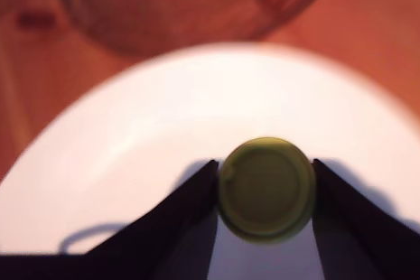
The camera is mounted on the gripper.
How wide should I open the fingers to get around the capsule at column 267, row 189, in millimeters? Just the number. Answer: 28
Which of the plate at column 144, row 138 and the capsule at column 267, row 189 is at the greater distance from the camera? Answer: plate
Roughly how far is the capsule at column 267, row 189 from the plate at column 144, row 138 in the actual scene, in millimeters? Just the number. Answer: 93
